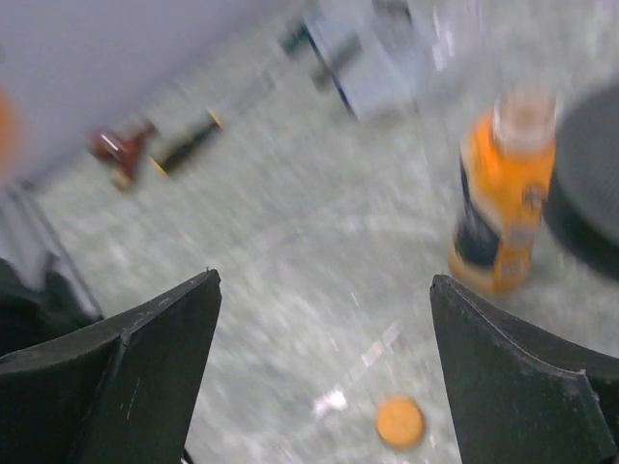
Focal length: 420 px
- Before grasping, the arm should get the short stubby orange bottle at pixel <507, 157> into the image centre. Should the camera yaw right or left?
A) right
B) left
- A
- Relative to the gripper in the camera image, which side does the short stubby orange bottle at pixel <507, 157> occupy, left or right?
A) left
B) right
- B
